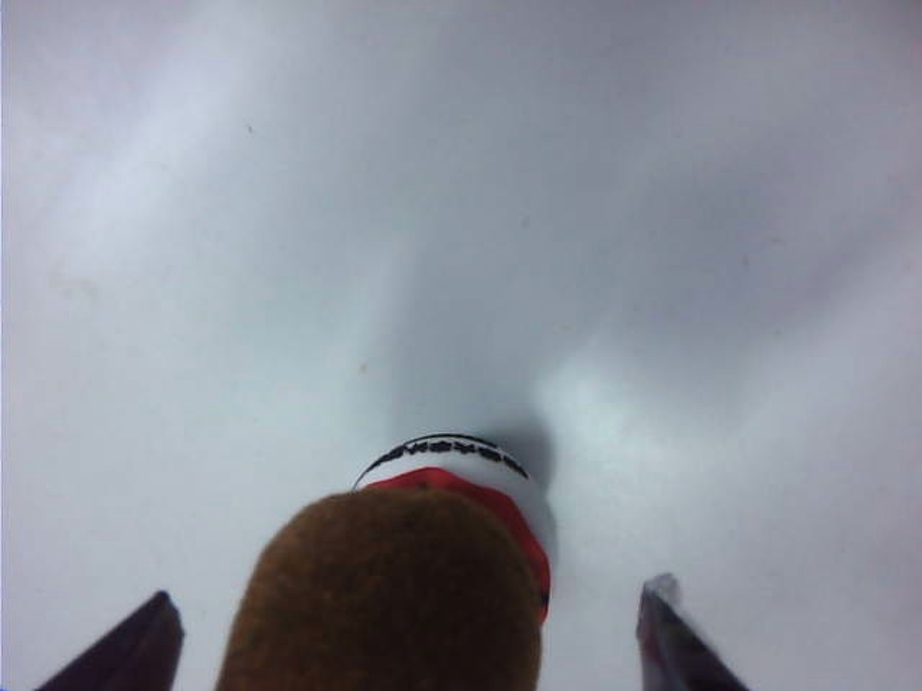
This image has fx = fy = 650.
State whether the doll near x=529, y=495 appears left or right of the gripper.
Right
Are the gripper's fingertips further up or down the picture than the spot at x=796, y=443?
Down
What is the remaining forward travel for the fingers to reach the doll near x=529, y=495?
6.2 cm
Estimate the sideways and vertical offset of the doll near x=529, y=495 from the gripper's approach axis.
Right by 2.3 cm, then down by 4.0 cm
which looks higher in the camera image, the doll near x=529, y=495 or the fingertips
The doll near x=529, y=495
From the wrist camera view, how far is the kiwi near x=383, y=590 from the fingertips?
0.6 cm
